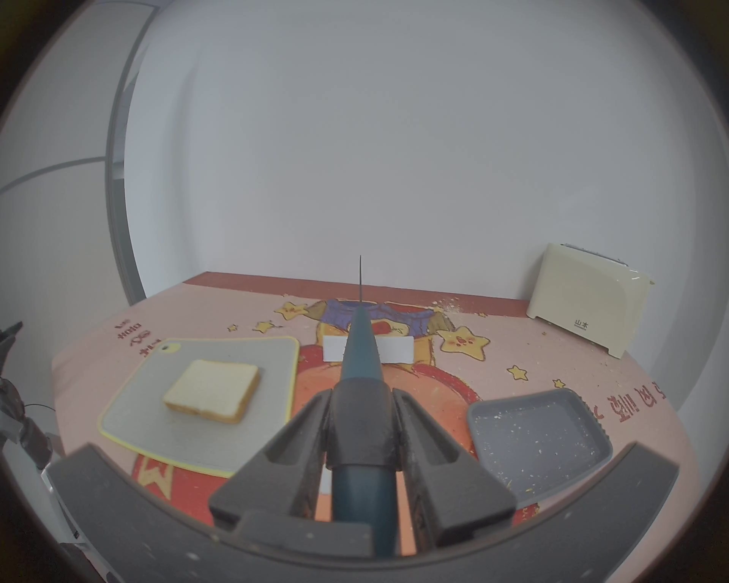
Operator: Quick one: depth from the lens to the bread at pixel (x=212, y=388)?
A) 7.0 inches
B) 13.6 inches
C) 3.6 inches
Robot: A) 7.0 inches
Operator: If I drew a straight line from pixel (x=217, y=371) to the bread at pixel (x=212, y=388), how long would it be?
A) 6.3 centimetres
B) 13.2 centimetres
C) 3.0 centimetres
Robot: C) 3.0 centimetres
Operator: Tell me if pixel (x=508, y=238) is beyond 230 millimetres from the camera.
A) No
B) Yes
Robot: B) Yes
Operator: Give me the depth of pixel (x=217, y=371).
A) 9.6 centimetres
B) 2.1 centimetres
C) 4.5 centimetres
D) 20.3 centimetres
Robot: D) 20.3 centimetres
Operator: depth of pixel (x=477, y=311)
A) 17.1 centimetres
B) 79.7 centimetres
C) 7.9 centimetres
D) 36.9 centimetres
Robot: D) 36.9 centimetres
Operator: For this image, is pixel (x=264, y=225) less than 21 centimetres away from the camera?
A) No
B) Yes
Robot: A) No
